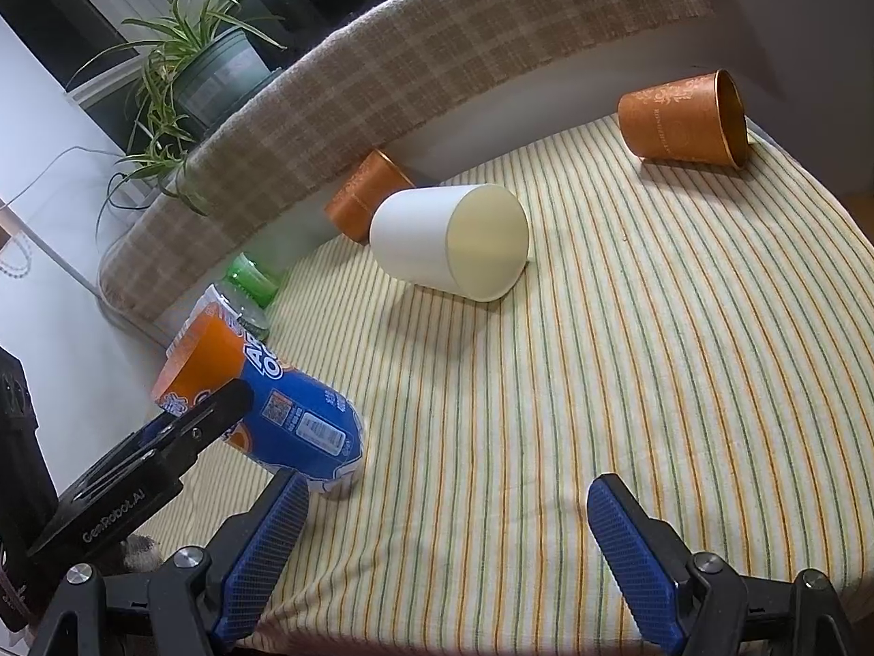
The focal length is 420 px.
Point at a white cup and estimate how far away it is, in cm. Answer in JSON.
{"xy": [457, 240], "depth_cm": 23.2}
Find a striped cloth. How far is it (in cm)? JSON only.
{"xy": [707, 335], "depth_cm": 18.1}
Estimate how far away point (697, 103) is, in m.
0.192
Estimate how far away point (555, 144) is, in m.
0.350
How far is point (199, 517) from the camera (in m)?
0.319
